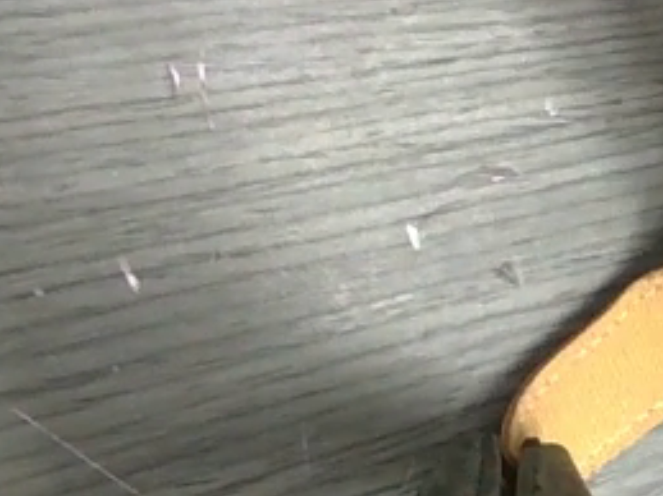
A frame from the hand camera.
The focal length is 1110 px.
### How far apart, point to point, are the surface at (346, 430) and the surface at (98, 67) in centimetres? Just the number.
5.2

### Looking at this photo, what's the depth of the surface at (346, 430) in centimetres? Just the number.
14.1

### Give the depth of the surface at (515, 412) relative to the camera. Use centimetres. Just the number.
14.8

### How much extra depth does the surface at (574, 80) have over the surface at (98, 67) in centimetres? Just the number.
2.2

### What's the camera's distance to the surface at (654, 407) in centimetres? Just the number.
15.3

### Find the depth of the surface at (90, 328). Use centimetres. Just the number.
12.7

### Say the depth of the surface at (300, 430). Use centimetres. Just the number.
13.9

